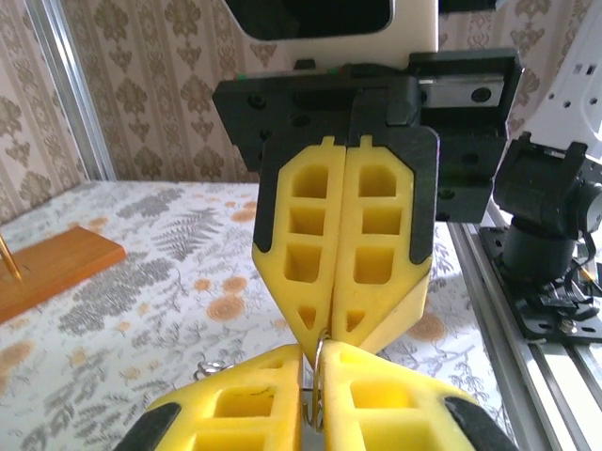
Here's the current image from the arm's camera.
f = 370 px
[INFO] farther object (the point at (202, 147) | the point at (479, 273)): the point at (202, 147)
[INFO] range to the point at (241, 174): 76.0 cm
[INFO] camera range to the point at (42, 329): 37.5 cm
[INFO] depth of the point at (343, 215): 10.3 cm
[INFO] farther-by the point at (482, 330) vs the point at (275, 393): 27.7 cm
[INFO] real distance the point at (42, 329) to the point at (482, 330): 44.1 cm
